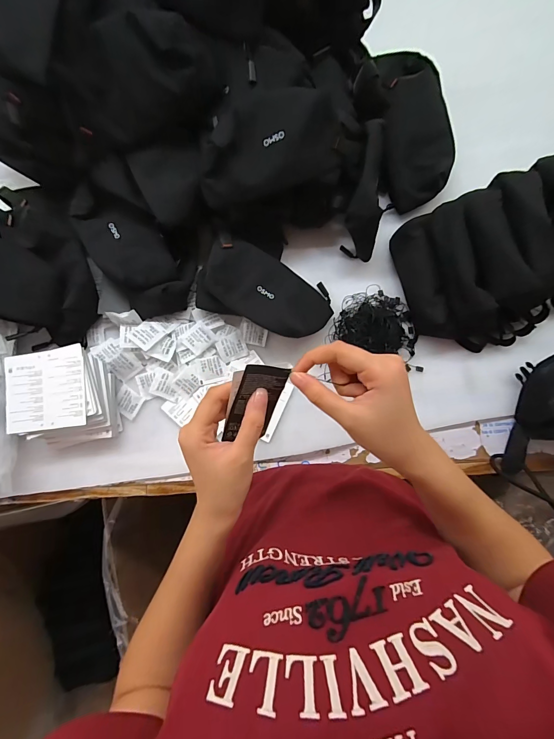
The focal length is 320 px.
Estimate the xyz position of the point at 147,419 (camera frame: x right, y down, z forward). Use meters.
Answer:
(-0.191, 0.074, 0.475)

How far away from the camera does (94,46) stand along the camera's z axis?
1.155 feet

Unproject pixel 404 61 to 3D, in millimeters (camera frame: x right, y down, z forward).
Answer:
(194, -469, 492)

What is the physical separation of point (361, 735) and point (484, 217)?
1.677ft

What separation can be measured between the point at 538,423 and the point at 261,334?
0.395 m

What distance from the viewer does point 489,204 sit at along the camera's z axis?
0.417 m

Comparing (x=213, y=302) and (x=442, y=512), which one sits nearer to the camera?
(x=442, y=512)

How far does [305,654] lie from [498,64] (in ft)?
2.684

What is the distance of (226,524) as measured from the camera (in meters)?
0.282

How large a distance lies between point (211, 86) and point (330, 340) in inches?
13.88

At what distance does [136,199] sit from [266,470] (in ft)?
1.316

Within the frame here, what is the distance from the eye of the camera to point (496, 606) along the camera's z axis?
0.208m

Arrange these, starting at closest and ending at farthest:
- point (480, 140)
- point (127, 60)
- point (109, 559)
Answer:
point (127, 60)
point (480, 140)
point (109, 559)

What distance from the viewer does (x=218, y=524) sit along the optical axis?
28.0 centimetres

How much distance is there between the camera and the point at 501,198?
41.4cm

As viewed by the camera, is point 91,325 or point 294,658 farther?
point 91,325

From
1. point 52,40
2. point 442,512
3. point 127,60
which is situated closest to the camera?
point 442,512

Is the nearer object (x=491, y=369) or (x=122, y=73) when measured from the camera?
(x=122, y=73)

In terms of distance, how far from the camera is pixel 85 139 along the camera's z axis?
397 millimetres

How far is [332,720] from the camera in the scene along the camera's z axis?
0.172m

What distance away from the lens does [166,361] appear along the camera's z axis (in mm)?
468

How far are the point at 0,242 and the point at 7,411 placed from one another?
8.97 inches

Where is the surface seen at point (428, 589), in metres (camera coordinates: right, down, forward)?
(0.103, 0.149, 0.219)
